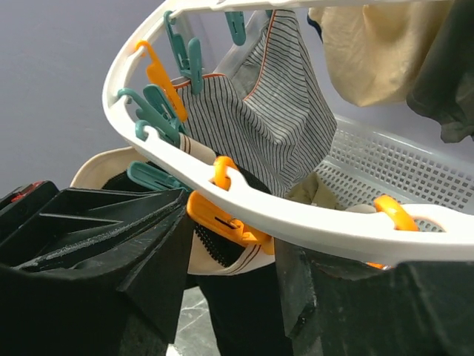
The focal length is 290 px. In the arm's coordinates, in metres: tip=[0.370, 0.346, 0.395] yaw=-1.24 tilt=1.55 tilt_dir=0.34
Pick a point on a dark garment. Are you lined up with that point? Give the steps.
Dark garment: at (441, 96)
Going straight down, the gripper lands at: (232, 212)
Error right in the picture ≈ 0.227 m
Error up in the picture ≈ 0.246 m
Picture right, in the arm's axes = (cos(yaw), sin(yaw)) = (cos(-1.24), sin(-1.24)) = (0.325, -0.946)
Picture up, in the arm's axes = (-sin(yaw), cos(yaw)) = (0.946, 0.325)
Move = error right × picture right + error up × picture up = 0.227 × (0.325, -0.946) + 0.246 × (0.946, 0.325) = (0.306, -0.135) m
Target = tip + move = (0.370, 0.346) + (0.306, -0.135) = (0.676, 0.211) m
Distance to move = √(0.306² + (-0.135)²) = 0.334 m
Lined up (within 0.02 m)? 0.334 ≥ 0.02, so no
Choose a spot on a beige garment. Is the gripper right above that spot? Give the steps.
Beige garment: at (378, 44)
Going straight down, the gripper lands at: (232, 212)
Error right in the picture ≈ 0.165 m
Error up in the picture ≈ 0.324 m
Picture right, in the arm's axes = (cos(yaw), sin(yaw)) = (cos(-1.24), sin(-1.24)) = (0.325, -0.946)
Picture up, in the arm's axes = (-sin(yaw), cos(yaw)) = (0.946, 0.325)
Move = error right × picture right + error up × picture up = 0.165 × (0.325, -0.946) + 0.324 × (0.946, 0.325) = (0.360, -0.051) m
Target = tip + move = (0.370, 0.346) + (0.360, -0.051) = (0.730, 0.295) m
Distance to move = √(0.360² + (-0.051)²) = 0.364 m
Lined up (within 0.02 m)? 0.364 ≥ 0.02, so no
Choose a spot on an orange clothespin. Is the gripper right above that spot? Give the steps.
Orange clothespin: at (157, 74)
Going straight down, the gripper lands at: (232, 212)
Error right in the picture ≈ -0.066 m
Error up in the picture ≈ 0.137 m
Picture right, in the arm's axes = (cos(yaw), sin(yaw)) = (cos(-1.24), sin(-1.24)) = (0.325, -0.946)
Picture up, in the arm's axes = (-sin(yaw), cos(yaw)) = (0.946, 0.325)
Move = error right × picture right + error up × picture up = -0.066 × (0.325, -0.946) + 0.137 × (0.946, 0.325) = (0.108, 0.107) m
Target = tip + move = (0.370, 0.346) + (0.108, 0.107) = (0.478, 0.453) m
Distance to move = √(0.108² + 0.107²) = 0.152 m
Lined up (within 0.02 m)? 0.152 ≥ 0.02, so no
